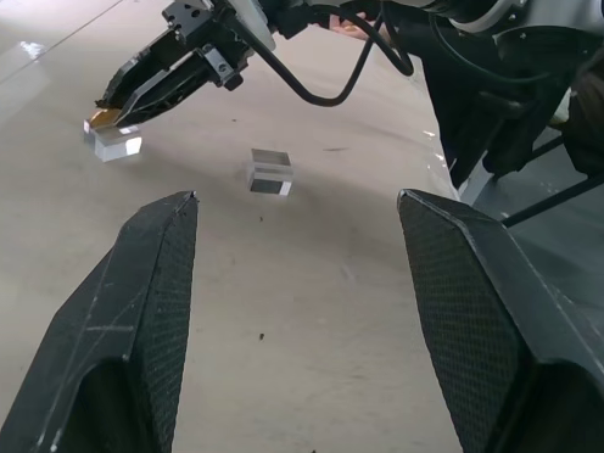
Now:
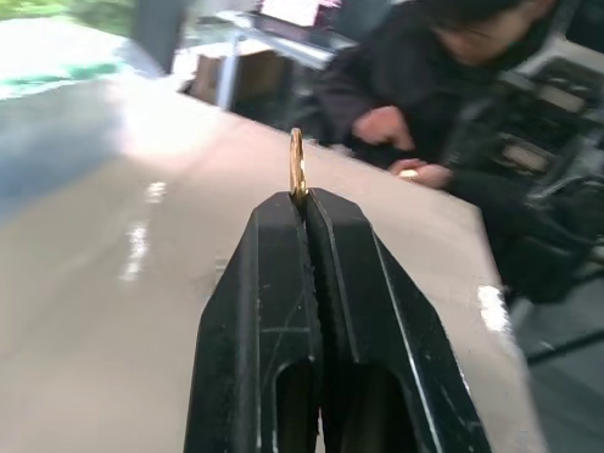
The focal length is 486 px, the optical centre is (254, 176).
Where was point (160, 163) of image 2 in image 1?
[36, 23]
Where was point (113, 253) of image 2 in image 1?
out of view
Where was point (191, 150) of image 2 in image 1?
[80, 9]
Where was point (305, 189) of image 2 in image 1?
moved
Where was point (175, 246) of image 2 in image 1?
[43, 106]
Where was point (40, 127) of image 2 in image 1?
out of view
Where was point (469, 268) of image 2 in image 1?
[408, 115]
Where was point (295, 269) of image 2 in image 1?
on the gripper
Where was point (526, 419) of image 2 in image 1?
hidden
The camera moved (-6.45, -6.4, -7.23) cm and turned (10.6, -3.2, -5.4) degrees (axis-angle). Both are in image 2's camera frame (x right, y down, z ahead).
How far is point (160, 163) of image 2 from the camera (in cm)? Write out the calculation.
Match in image 1: (36, 23)
Lens distortion: small
Without the rotation = (36, 23) rotated by (-10.6, 3.2, 5.4) degrees = (86, 102)
Parallax in x = 86 - 160 = -74 px
Pixels from centre = 86 - 254 = -168 px
Depth = (focal length · move right - pixels from centre · move ahead) / parallax = (486 · (-6.45) - (-168) · (-7.23)) / (-74) = (-3134.7 - 1214.64) / (-74) = -4349.34 / (-74) = 58.8 cm
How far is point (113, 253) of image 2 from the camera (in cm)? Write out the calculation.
Match in image 1: out of view, so can't triangulate
Depth by eye ≈ 42.3 cm
